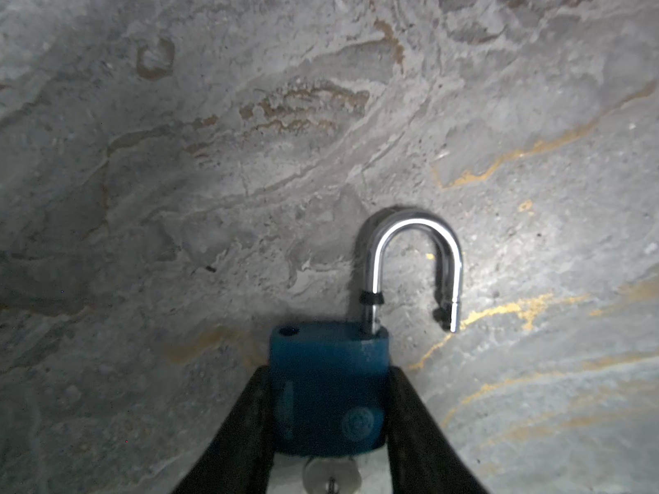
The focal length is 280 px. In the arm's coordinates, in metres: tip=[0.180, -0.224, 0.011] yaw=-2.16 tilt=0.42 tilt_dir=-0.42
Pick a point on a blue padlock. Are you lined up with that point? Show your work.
Blue padlock: at (328, 385)
Spot straight below the gripper: (329, 391)
Offset right in the picture ≈ 0.001 m
Offset up in the picture ≈ 0.009 m
Picture right, in the arm's axes = (cos(yaw), sin(yaw)) = (cos(-2.16), sin(-2.16)) = (-0.556, -0.831)
Picture up, in the arm's axes = (-sin(yaw), cos(yaw)) = (0.831, -0.556)
Move = offset right × picture right + offset up × picture up = 0.001 × (-0.556, -0.831) + 0.009 × (0.831, -0.556) = (0.007, -0.006) m
Goal = tip + move = (0.180, -0.224) + (0.007, -0.006) = (0.187, -0.230) m
Length of the move = √(0.007² + (-0.006)²) = 0.009 m
Lined up (within 0.02 m)? 0.009 < 0.02, so yes
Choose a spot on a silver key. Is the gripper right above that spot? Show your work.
Silver key: at (330, 474)
Spot straight below the gripper: (329, 391)
Offset right in the picture ≈ 0.000 m
Offset up in the picture ≈ -0.030 m
Picture right, in the arm's axes = (cos(yaw), sin(yaw)) = (cos(-2.16), sin(-2.16)) = (-0.556, -0.831)
Picture up, in the arm's axes = (-sin(yaw), cos(yaw)) = (0.831, -0.556)
Move = offset right × picture right + offset up × picture up = 0.000 × (-0.556, -0.831) + (-0.030) × (0.831, -0.556) = (-0.025, 0.017) m
Goal = tip + move = (0.180, -0.224) + (-0.025, 0.017) = (0.155, -0.207) m
Length of the move = √((-0.025)² + 0.017²) = 0.030 m
Lined up (within 0.02 m)? 0.030 ≥ 0.02, so no
